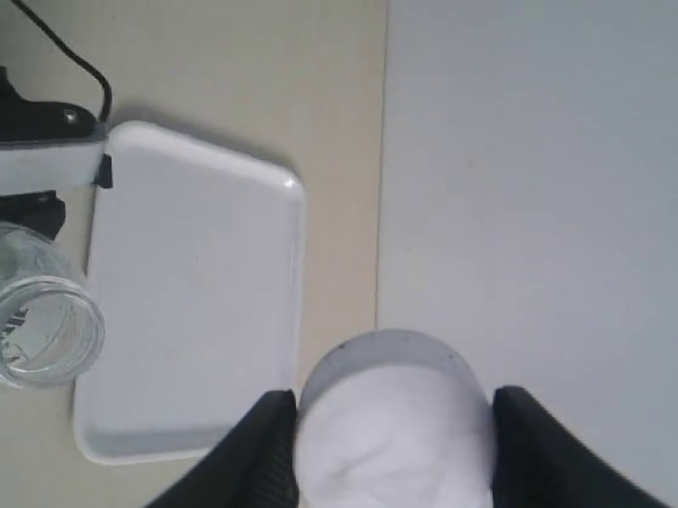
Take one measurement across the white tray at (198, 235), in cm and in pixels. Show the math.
Actual span: about 26.0 cm
Edge pixels: (177, 457), (210, 146)
Apparent span = sqrt((210 - 177)^2 + (457 - 146)^2) = 313 px
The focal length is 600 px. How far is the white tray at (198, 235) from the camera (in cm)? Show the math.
Distance = focal length * actual span / apparent span = 600 * 26.0 / 313 = 49.8 cm
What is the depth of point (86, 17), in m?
0.456
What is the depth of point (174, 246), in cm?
49.4
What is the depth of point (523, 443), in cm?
9.8
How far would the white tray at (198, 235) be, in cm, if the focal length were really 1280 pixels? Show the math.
Distance = focal length * actual span / apparent span = 1280 * 26.0 / 313 = 106.3 cm
